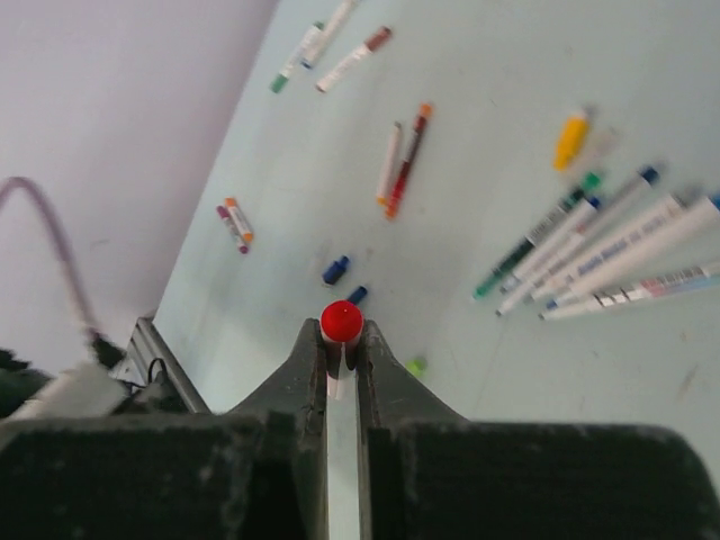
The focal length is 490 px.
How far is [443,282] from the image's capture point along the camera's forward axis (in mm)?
394

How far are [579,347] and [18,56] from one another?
855 mm

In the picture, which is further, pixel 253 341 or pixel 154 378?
pixel 154 378

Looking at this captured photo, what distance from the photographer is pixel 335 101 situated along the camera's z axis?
1.968 feet

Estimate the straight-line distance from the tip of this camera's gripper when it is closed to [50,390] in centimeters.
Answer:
18.7

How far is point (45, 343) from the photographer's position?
33.36 inches

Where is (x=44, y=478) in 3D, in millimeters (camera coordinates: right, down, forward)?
(-22, 14, 32)

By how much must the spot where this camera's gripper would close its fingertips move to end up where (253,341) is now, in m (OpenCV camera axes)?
(-0.126, 0.069, 0.441)

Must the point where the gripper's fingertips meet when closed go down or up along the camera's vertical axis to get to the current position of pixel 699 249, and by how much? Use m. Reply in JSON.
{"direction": "up", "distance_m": 0.029}

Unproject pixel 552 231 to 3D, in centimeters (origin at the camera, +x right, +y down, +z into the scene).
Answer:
(12.9, -2.6, 32.8)

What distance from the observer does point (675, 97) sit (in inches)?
11.77

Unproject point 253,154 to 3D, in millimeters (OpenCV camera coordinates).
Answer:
(-164, -178, 742)

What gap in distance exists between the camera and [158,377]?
73.8 centimetres

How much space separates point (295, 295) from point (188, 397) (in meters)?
0.251

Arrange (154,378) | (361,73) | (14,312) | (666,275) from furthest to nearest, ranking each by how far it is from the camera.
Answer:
1. (14,312)
2. (154,378)
3. (361,73)
4. (666,275)

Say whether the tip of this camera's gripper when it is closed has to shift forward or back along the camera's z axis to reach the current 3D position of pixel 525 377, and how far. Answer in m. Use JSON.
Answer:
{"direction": "forward", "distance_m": 0.172}

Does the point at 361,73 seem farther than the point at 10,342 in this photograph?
No

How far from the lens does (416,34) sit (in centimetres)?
51.6

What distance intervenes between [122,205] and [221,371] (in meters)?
0.417

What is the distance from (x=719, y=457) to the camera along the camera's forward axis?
9.33 inches

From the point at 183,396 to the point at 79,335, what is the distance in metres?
0.344

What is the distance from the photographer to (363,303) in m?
0.459

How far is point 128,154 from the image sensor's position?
0.839m

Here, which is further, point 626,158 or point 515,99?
point 515,99

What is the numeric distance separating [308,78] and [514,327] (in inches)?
19.34

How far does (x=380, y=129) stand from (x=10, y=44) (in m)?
0.605

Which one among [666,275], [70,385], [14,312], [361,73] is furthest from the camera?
[14,312]
